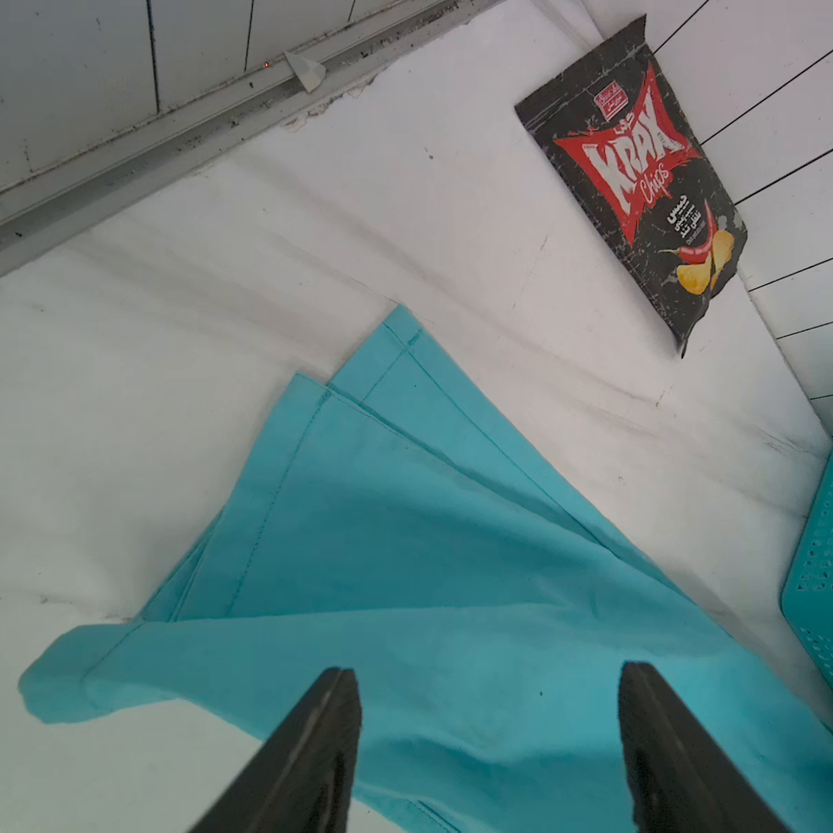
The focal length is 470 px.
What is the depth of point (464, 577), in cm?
24.0
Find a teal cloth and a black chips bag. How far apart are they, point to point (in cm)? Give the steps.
Teal cloth: at (405, 553), depth ≈ 22.7 cm
Black chips bag: at (608, 125), depth ≈ 33.9 cm
Gap in the image plane ≈ 29.1 cm
Depth gap = 33.9 - 22.7 = 11.2 cm
Straight-line distance = sqrt(gap in the image plane^2 + depth gap^2) = sqrt(29.1^2 + 11.2^2) = 31.2 cm
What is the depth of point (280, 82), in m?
0.274
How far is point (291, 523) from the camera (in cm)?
20.5
